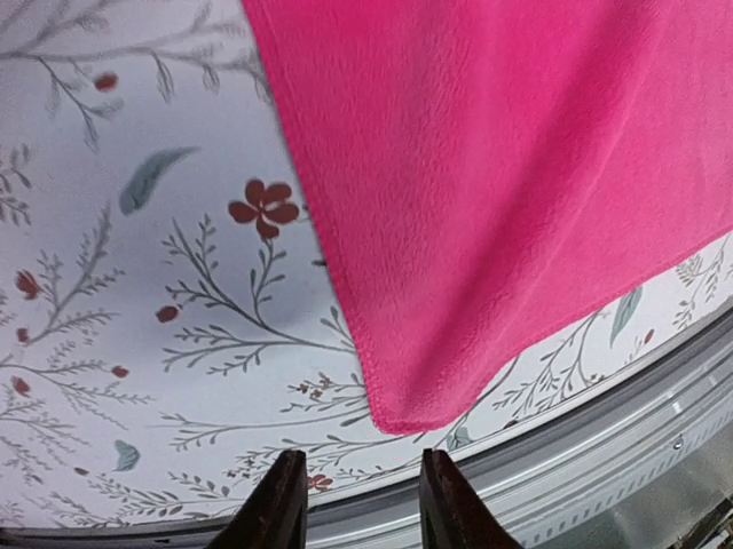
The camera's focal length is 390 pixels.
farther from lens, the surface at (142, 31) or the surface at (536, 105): the surface at (536, 105)
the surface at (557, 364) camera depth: 16 cm
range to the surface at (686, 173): 13 cm
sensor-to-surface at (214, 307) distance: 12 cm
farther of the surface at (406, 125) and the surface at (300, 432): the surface at (300, 432)
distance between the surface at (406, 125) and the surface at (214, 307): 8 cm
